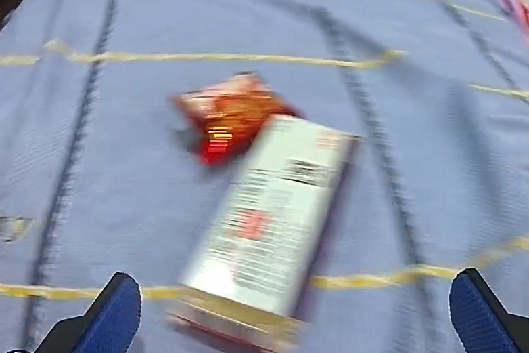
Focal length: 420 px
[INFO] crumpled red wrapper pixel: (x=227, y=119)
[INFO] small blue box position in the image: no small blue box in this image
